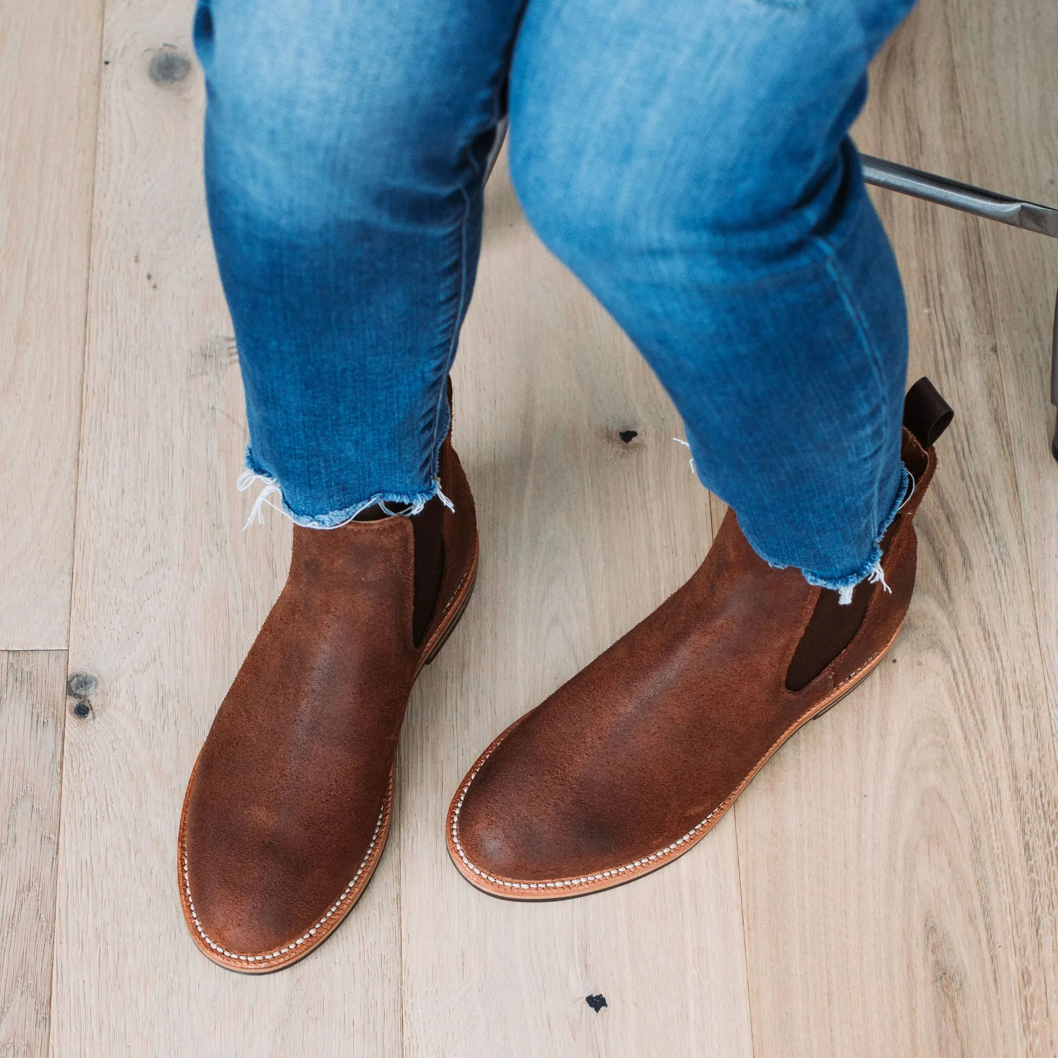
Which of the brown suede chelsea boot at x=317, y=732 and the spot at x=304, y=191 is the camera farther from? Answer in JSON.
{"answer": "brown suede chelsea boot at x=317, y=732"}

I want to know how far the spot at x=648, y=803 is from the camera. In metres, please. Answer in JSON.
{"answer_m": 0.75}

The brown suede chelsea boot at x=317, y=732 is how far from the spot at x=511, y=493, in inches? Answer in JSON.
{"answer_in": 8}

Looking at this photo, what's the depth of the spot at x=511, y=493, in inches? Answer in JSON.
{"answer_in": 34}

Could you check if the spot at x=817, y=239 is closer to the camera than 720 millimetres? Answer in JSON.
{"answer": true}

